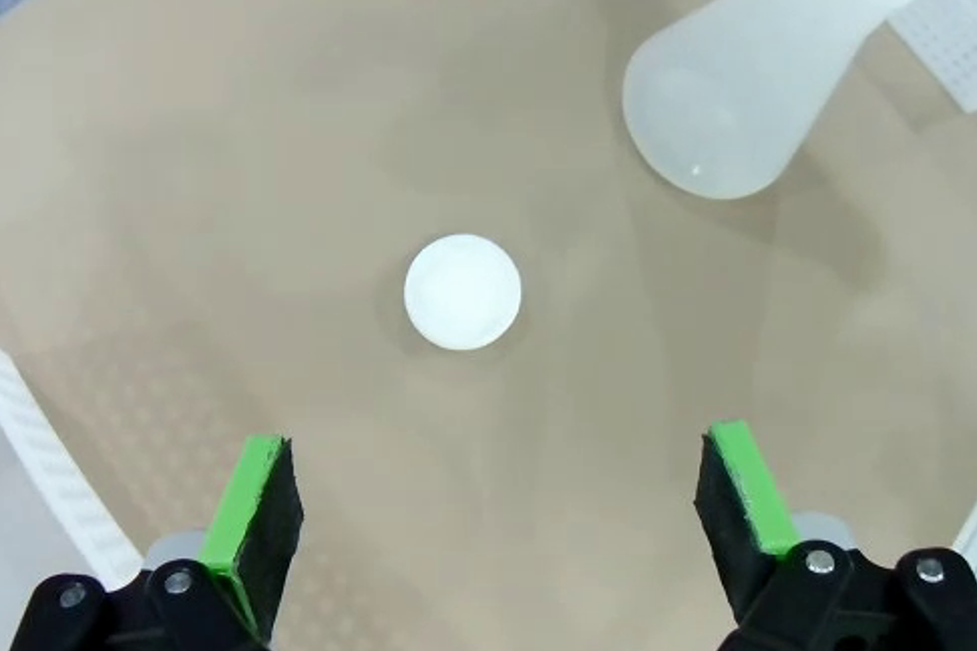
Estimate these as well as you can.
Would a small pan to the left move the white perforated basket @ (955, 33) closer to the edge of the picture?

Yes.

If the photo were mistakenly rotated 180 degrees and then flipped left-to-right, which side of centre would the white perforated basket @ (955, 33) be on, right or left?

Right.

